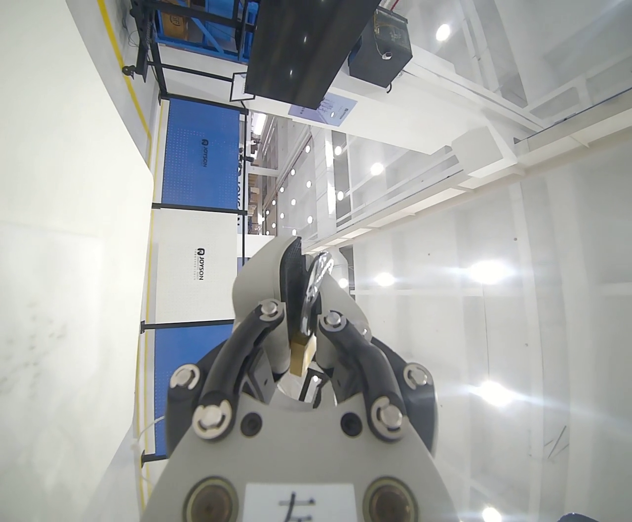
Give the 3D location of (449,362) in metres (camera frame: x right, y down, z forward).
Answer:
(3.095, 2.200, 5.016)

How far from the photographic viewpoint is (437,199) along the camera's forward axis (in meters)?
4.85

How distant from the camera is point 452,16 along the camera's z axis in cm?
407.1

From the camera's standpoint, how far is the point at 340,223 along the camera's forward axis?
8143 millimetres

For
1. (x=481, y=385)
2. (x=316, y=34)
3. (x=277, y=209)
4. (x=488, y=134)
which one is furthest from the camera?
(x=277, y=209)

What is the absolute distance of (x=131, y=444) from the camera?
2.38 m

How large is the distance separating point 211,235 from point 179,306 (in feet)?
3.19

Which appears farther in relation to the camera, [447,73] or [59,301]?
[447,73]

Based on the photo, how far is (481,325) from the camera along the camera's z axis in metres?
4.42

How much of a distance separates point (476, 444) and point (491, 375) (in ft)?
5.04

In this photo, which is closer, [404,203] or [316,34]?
[316,34]

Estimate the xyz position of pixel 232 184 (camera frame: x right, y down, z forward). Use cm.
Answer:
(-100.1, -102.3, 314.5)

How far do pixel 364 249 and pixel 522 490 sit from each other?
6.19 m

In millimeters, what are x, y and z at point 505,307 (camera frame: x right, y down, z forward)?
(3551, 836, 4065)

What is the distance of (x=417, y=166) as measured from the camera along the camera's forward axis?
5.51 meters

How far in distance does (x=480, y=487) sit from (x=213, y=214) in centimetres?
716.1

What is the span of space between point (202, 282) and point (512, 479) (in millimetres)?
6364

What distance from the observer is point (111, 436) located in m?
0.39

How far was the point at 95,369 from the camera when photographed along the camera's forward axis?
323 millimetres

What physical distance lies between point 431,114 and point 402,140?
2.019 feet

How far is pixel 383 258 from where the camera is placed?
668.4 centimetres

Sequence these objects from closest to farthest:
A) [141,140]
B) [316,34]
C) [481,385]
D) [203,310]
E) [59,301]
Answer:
[59,301], [316,34], [141,140], [203,310], [481,385]
